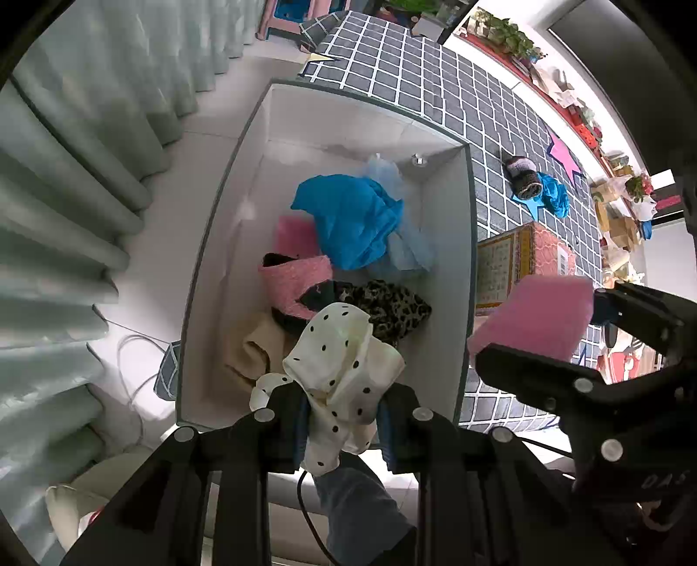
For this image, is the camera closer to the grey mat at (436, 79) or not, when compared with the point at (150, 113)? yes
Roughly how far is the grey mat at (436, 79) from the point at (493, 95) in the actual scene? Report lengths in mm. 174 millimetres
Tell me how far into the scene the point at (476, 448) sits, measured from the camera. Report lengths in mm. 64 millimetres
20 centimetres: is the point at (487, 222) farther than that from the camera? yes
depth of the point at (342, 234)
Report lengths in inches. 8 inches
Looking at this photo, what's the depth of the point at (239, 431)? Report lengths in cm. 7 centimetres
